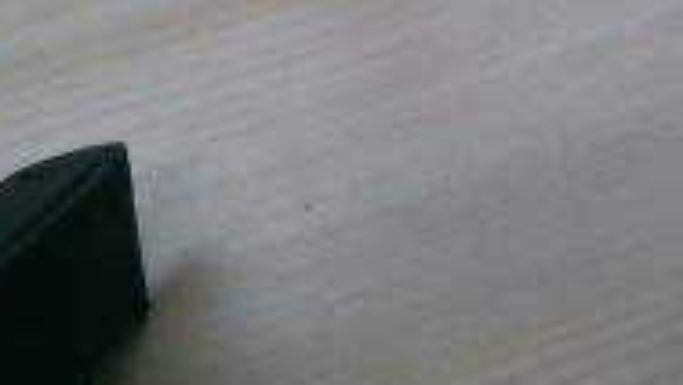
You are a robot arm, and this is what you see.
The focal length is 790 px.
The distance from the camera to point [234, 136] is 11.5 cm.
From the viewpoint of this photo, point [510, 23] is 11.7 cm away.
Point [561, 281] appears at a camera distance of 10.1 cm.
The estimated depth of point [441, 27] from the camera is 11.8 cm.
